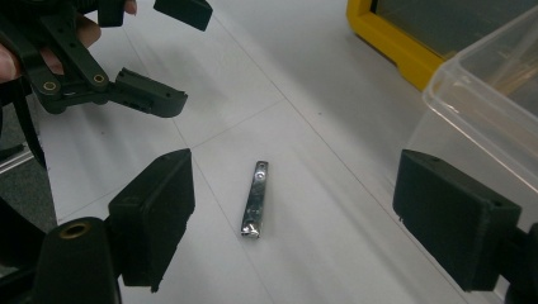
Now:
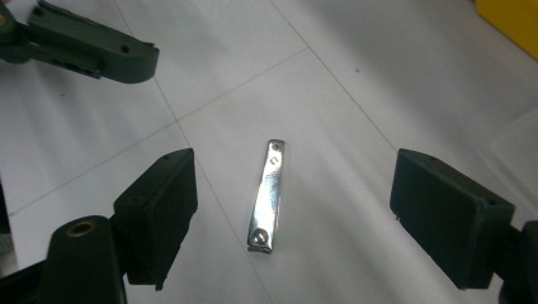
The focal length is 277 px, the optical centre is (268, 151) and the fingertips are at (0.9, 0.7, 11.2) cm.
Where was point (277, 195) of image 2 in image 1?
[262, 198]
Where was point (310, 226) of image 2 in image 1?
[287, 221]
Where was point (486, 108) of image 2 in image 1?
[410, 138]
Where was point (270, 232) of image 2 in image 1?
[258, 223]
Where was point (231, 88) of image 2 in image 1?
[230, 126]
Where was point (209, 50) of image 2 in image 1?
[215, 99]
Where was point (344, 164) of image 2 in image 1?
[311, 178]
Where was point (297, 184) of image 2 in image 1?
[278, 193]
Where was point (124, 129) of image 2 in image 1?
[150, 156]
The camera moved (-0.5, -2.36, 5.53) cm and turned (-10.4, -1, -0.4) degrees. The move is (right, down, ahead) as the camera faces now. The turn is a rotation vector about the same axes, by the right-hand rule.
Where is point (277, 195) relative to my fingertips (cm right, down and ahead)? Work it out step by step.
Match in image 1: (262, 198)
Lens distortion: small
Corrected for the turn = (262, 198) rotated by (10.4, 1, 0.4) degrees = (267, 147)
Parallax in y = 147 − 195 = -48 px
Pixels from centre = 147 − 151 = -4 px
Depth = (focal length × move down − pixels from centre × move ahead) ÷ parallax = (277 × (-2.36) − (-4) × 5.53) ÷ (-48) = (-653.72 − (-22.12)) ÷ (-48) = -631.6 ÷ (-48) = 13.2 cm
Right of the camera = (x − centre x) × depth ÷ focal length = (277 − 268) × 13.2 ÷ 277 = 0.4 cm
Down from the camera = (y − centre y) × depth ÷ focal length = (195 − 151) × 13.2 ÷ 277 = 2.1 cm
From the fingertips = (right, down, depth) − fingertips = (0.4, 2.1, 13.2) − (0.9, 0.7, 11.2) = (-0.5, 1.4, 2.0) cm
Would closing now pinch that exact spot? no
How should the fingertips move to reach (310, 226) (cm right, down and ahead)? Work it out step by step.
Match in image 1: (287, 221)
Lens distortion: small
Corrected for the turn = (287, 221) rotated by (10.4, 1, 0.4) degrees = (291, 170)
Parallax in y = 170 − 226 = -56 px
Pixels from centre = 170 − 151 = 19 px
Depth = (focal length × move down − pixels from centre × move ahead) ÷ parallax = (277 × (-2.36) − 19 × 5.53) ÷ (-56) = (-653.72 − 105.07) ÷ (-56) = -758.79 ÷ (-56) = 13.5 cm
Right of the camera = (x − centre x) × depth ÷ focal length = (310 − 268) × 13.5 ÷ 277 = 2.0 cm
Down from the camera = (y − centre y) × depth ÷ focal length = (226 − 151) × 13.5 ÷ 277 = 3.7 cm
From the fingertips = (right, down, depth) − fingertips = (2.0, 3.7, 13.5) − (0.9, 0.7, 11.2) = (1.1, 3.0, 2.3) cm
Would closing now pinch that exact spot? no
